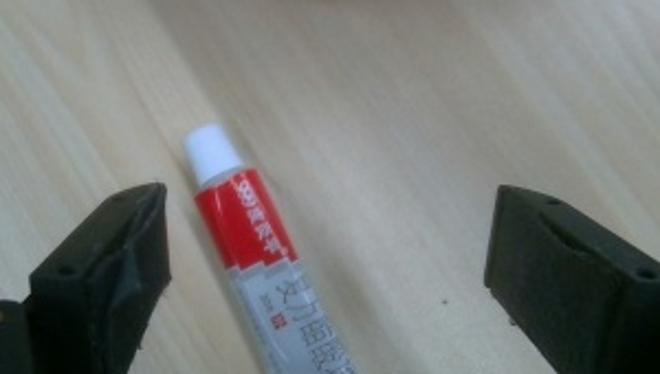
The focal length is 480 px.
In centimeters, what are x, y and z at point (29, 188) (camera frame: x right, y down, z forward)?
(-9.8, 0.0, 14.7)

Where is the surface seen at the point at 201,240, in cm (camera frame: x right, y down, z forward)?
(-4.2, 1.8, 15.3)

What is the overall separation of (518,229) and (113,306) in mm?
72

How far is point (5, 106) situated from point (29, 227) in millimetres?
43

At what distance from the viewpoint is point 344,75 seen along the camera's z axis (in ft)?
0.566

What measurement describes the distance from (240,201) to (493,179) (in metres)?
0.090

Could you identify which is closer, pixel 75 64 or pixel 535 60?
pixel 75 64

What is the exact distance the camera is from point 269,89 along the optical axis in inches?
6.58

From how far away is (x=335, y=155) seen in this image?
166 millimetres

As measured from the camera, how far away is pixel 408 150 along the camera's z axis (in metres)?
0.171

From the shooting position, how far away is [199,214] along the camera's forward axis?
15.5cm

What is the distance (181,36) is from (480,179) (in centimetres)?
11.7

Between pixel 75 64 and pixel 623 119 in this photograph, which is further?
pixel 623 119

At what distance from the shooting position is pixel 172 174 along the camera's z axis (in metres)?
0.156

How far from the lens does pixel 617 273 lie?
7.0 cm

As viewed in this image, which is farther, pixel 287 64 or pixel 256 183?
pixel 287 64

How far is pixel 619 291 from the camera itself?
6.9cm

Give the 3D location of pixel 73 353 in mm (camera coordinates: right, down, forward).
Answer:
(-35, 23, 63)

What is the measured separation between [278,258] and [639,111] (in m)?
0.147

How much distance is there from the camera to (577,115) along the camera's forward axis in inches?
7.26

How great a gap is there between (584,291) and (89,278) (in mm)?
72
